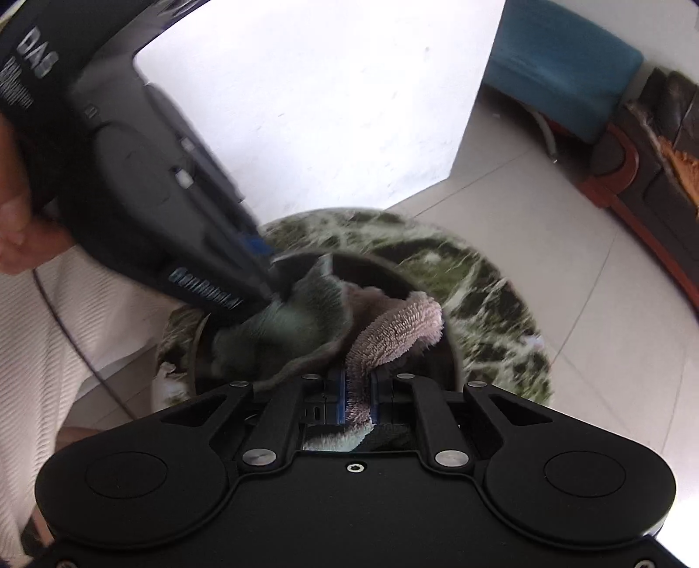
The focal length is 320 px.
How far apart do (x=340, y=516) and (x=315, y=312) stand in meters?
0.120

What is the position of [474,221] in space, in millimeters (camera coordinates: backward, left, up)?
(-1072, -416, 217)

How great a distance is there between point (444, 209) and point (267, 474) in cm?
112.0

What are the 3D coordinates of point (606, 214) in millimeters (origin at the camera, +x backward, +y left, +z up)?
(-1244, -1253, 347)

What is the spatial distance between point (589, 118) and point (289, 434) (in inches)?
72.93

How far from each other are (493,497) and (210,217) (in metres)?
0.121

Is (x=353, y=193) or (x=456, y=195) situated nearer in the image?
(x=353, y=193)

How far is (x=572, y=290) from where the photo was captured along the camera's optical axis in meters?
0.957

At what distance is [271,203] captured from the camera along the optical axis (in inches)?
26.73

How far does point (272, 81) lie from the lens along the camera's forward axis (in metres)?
0.457

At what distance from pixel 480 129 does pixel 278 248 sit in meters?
1.607

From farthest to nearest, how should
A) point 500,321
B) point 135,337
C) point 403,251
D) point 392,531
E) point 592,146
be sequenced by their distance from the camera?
1. point 592,146
2. point 135,337
3. point 403,251
4. point 500,321
5. point 392,531

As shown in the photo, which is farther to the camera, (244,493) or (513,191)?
(513,191)

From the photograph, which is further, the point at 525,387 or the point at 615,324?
the point at 615,324

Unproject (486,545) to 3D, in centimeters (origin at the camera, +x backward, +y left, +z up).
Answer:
(-3.4, -2.0, -4.0)

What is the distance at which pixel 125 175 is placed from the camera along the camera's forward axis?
0.219 ft

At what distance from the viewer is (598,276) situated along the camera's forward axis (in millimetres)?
1009

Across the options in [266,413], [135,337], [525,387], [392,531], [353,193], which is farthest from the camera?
[353,193]

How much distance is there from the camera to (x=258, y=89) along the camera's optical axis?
0.451 m

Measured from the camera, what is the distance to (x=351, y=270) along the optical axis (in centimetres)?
18.2

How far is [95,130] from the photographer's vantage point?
0.197 feet

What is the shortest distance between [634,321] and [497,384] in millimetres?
1198

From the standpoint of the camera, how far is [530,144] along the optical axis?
148.3 cm
